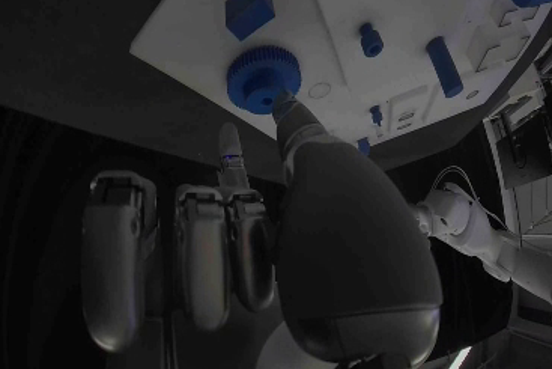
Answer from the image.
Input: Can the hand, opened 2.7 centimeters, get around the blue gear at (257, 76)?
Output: No.
